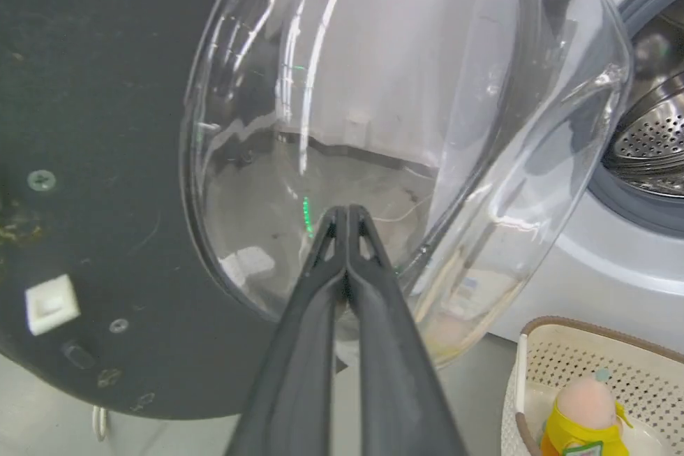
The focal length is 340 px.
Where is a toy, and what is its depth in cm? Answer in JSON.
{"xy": [583, 425], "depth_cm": 40.8}
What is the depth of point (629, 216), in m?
0.438
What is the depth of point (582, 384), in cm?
44.3
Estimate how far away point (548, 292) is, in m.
0.530
